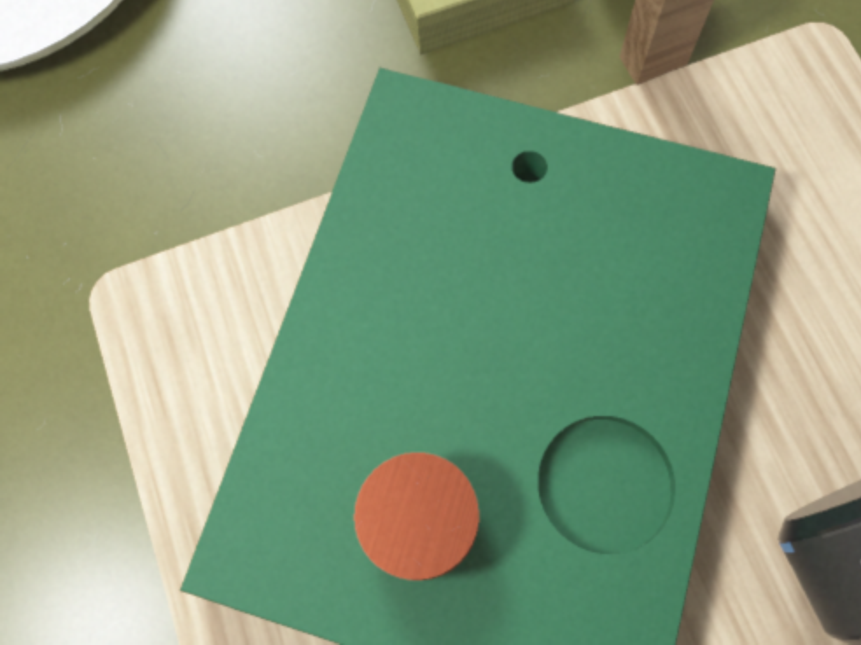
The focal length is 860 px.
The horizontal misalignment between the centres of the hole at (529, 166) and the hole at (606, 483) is 4.3in.
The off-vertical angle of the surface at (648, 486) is 90 deg.
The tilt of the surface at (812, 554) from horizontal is 78 deg.
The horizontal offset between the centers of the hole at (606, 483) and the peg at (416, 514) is 2.2in.
